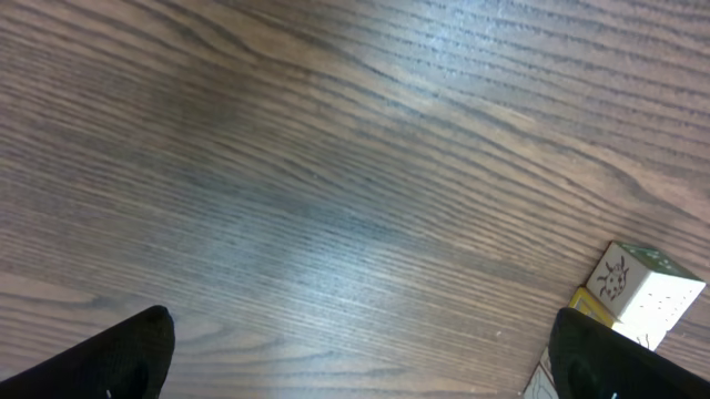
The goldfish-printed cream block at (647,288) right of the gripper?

Yes

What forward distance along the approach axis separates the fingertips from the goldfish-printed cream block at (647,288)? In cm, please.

About 6.2 centimetres

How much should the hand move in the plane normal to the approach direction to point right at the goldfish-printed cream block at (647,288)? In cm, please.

Right: 13.8 centimetres; down: 3.9 centimetres

